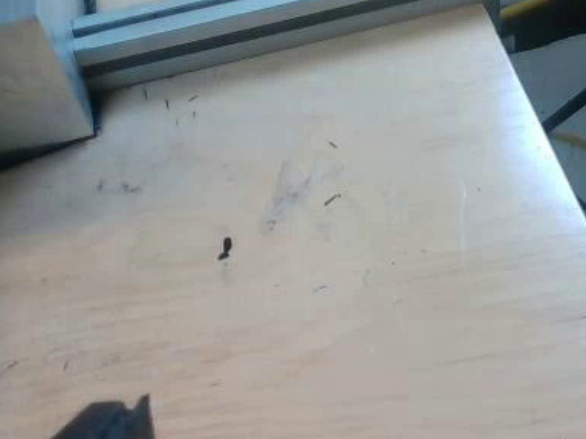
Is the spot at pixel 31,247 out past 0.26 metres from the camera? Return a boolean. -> true
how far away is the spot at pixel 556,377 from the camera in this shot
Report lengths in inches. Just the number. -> 14.4
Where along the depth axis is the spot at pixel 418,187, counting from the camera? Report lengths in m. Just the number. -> 0.443
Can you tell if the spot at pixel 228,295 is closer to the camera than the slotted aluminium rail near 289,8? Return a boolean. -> true
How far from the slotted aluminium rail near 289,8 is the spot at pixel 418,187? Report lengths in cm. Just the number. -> 13.1
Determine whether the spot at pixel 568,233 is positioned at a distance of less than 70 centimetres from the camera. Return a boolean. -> true
